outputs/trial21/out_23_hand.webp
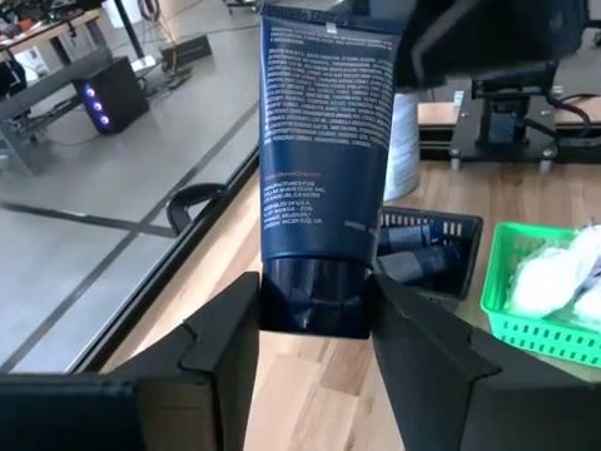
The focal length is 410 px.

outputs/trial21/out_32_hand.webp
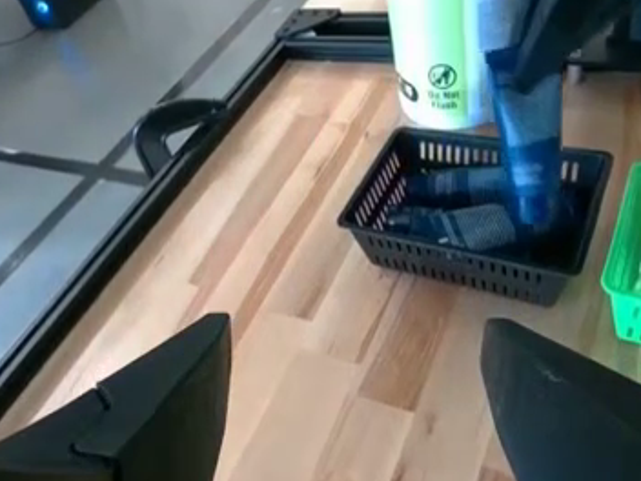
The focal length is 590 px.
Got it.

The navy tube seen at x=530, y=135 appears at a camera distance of 34.2 centimetres.
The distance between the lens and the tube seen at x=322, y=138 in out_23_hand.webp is 10.4 centimetres.
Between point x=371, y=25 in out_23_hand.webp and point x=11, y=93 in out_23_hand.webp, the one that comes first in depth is point x=371, y=25 in out_23_hand.webp.
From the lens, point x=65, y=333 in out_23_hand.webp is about 175.4 centimetres away.
